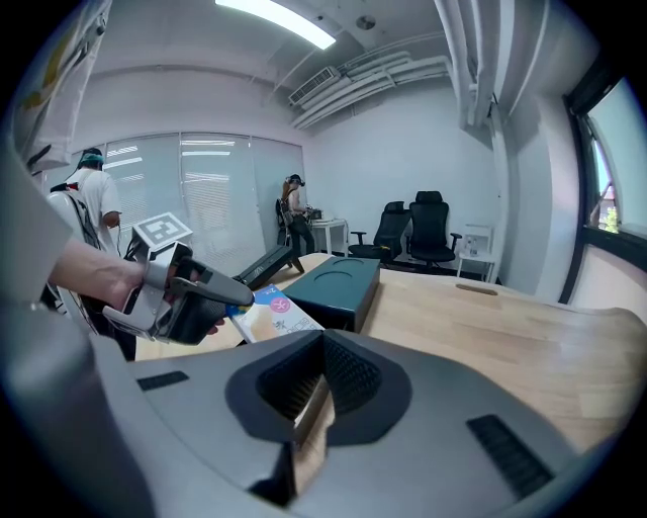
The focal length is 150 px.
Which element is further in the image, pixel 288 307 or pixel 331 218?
pixel 331 218

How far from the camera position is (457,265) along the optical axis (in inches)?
67.37

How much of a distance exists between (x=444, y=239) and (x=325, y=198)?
221.3cm

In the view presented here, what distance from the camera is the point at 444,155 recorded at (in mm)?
1465

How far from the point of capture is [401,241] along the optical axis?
6.691ft

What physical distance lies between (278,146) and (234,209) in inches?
56.85

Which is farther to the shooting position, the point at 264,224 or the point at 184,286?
the point at 264,224

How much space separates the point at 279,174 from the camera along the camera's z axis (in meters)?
2.57

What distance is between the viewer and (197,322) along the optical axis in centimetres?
15.0

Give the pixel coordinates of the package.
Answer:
(276, 311)

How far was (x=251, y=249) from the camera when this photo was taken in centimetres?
248.6

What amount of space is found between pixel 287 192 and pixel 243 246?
3.806ft

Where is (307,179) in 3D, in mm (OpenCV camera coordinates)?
(-380, -1658, 3123)

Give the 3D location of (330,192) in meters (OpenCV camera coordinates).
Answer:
(0.094, -1.223, 2.847)

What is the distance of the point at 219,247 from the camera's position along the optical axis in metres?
2.12

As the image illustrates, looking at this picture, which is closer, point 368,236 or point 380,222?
point 380,222

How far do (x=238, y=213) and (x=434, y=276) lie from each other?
8.607 ft

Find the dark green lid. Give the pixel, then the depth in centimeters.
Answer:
[338,284], 27.9 centimeters

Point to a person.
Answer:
[92, 196]

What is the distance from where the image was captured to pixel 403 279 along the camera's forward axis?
40.6 centimetres
